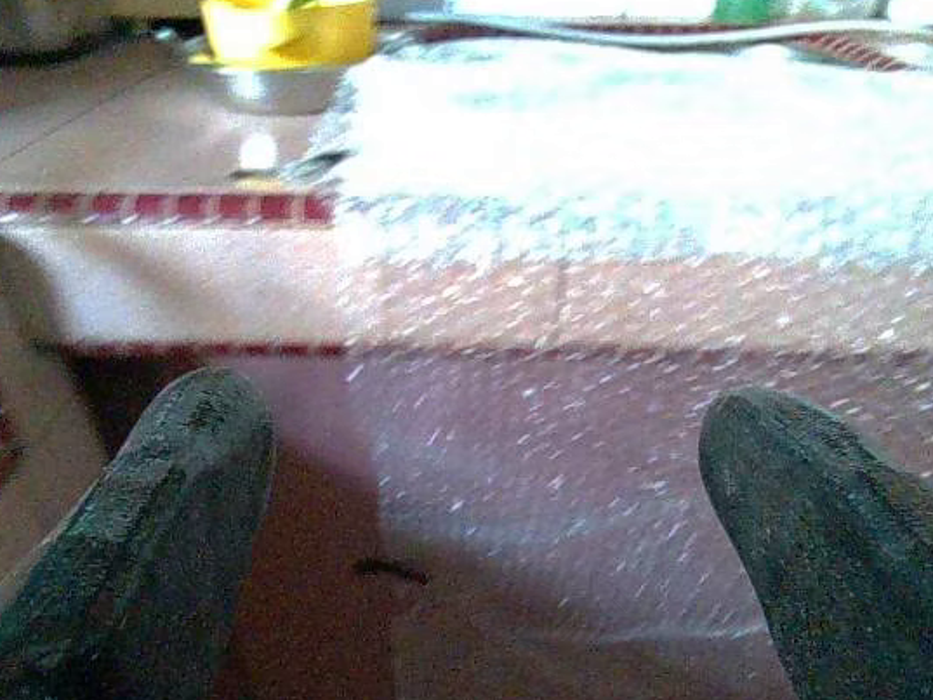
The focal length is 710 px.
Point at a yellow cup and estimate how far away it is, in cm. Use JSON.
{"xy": [329, 33], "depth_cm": 43.6}
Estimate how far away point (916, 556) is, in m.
0.06
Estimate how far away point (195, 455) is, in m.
0.08
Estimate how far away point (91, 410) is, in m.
0.42
